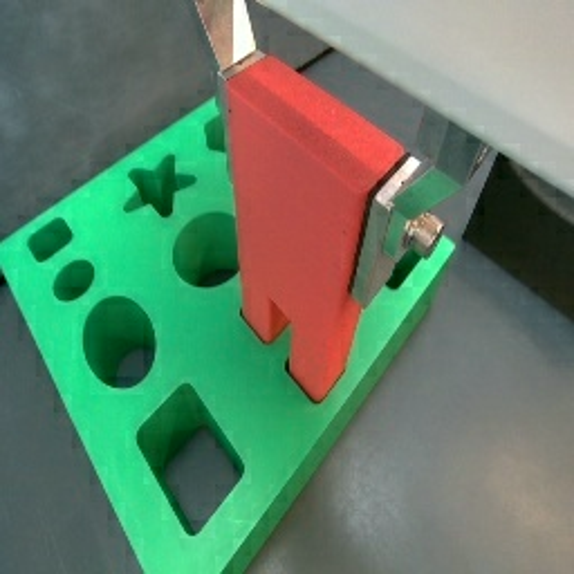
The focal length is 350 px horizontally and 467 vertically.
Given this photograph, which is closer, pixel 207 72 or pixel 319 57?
pixel 207 72

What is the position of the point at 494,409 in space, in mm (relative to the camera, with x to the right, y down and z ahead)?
(145, 61, 235)

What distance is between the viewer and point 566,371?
9.70 inches

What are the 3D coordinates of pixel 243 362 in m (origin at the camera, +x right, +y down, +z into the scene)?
(-0.021, 0.031, 0.202)

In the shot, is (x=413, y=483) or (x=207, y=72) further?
(x=207, y=72)

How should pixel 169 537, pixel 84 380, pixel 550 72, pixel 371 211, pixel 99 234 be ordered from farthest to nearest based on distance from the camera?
pixel 99 234
pixel 84 380
pixel 169 537
pixel 371 211
pixel 550 72

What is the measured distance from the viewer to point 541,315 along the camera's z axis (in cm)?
26.8

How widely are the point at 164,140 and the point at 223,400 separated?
191mm

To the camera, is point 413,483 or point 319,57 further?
point 319,57

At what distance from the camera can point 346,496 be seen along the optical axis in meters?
0.212

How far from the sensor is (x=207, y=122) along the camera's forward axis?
31.3cm

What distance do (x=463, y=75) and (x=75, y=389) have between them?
0.212 metres

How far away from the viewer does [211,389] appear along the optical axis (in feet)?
0.641

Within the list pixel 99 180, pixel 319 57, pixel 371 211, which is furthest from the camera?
pixel 319 57

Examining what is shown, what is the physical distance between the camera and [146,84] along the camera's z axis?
1.137 ft

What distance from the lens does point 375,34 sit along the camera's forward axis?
2.75 inches

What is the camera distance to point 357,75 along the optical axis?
0.465 m

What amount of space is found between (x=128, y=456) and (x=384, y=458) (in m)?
0.151

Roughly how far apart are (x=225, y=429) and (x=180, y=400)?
0.034 m

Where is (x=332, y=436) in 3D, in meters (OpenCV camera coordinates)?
(0.032, 0.066, 0.210)

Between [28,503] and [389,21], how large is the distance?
270 mm

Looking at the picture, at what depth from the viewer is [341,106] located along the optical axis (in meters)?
0.123

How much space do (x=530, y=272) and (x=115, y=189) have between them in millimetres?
328
